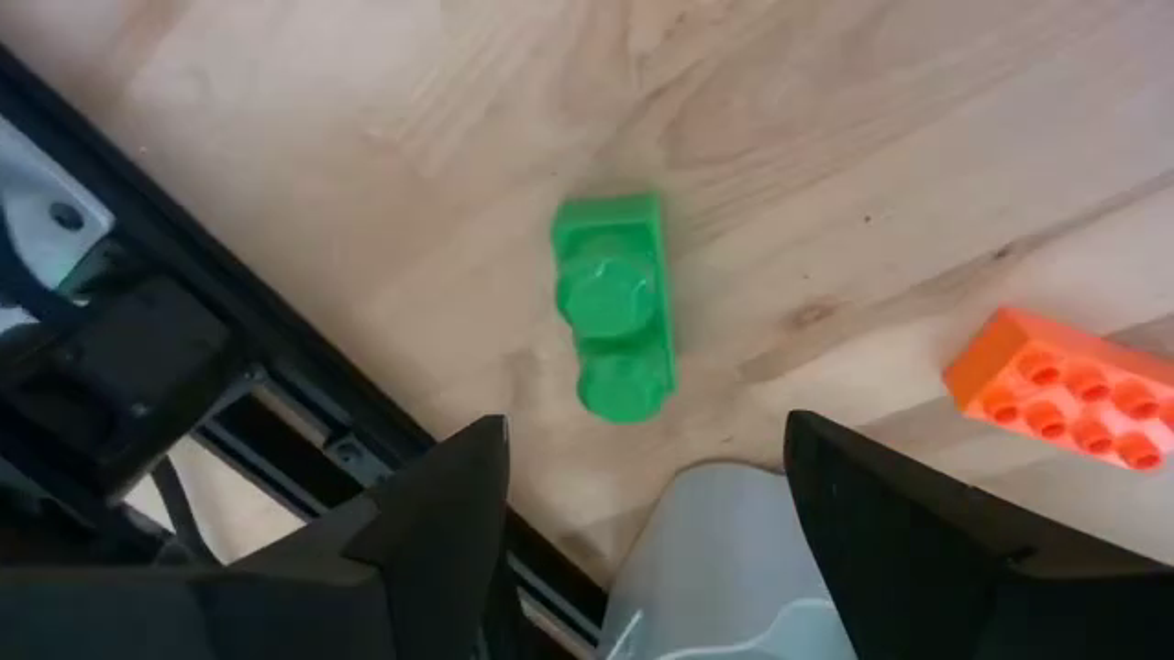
Prompt: Please report the distance between the lens and the green block.
A) 63 mm
B) 100 mm
C) 254 mm
D) 159 mm
Response: D

Prompt: From this photo, how wide is the green block?
A) 15 mm
B) 7 mm
C) 32 mm
D) 3 mm
Response: C

Prompt: Give an estimate of the overall length of the green block.
A) 107 mm
B) 168 mm
C) 265 mm
D) 68 mm
Response: D

